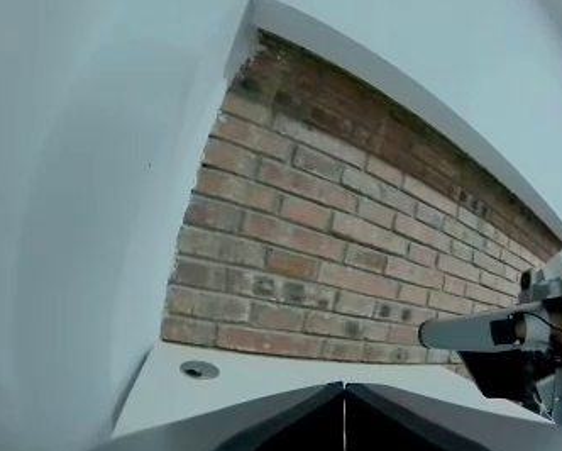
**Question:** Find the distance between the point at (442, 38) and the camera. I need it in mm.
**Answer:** 524 millimetres

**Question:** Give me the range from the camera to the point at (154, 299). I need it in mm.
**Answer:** 430 millimetres

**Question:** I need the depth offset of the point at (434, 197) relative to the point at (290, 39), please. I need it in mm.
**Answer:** 150 millimetres

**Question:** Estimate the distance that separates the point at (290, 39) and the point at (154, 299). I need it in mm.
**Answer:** 580 millimetres

